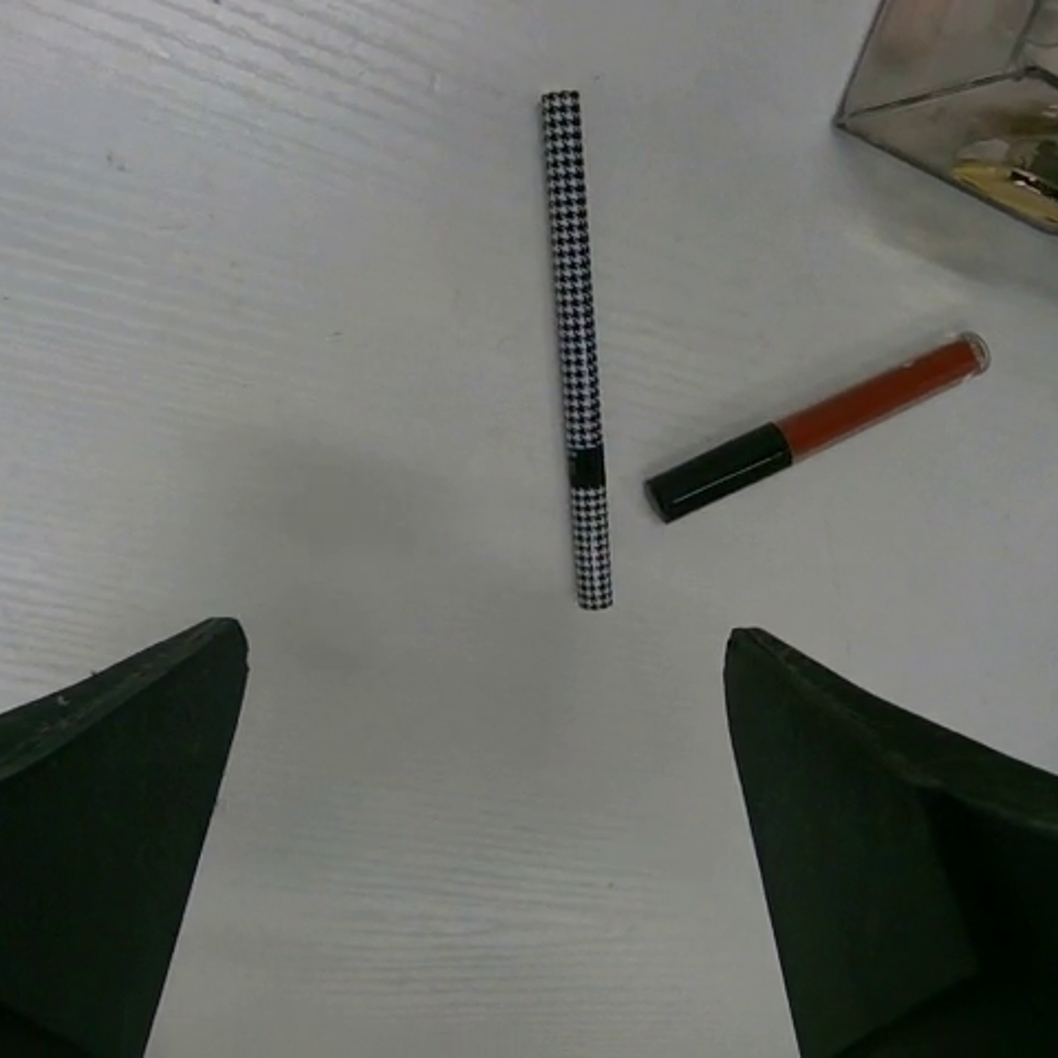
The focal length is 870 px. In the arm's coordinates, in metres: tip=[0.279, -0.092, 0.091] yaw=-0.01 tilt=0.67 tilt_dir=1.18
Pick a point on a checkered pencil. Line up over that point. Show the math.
Checkered pencil: pixel (560, 120)
Where the gripper would land: (404, 529)
Error right in the image ≈ 0.037 m
Error up in the image ≈ 0.097 m
Image right, in the arm's axes = (cos(yaw), sin(yaw)) = (cos(-0.01), sin(-0.01)) = (1.000, -0.010)
Image up, in the arm's axes = (-sin(yaw), cos(yaw)) = (0.010, 1.000)
Move = error right × image right + error up × image up = 0.037 × (1.000, -0.010) + 0.097 × (0.010, 1.000) = (0.038, 0.097) m
Target = tip + move = (0.279, -0.092) + (0.038, 0.097) = (0.317, 0.005) m
Length of the move = √(0.038² + 0.097²) = 0.104 m
Lined up already (within 0.02 m)? 0.104 ≥ 0.02, so no
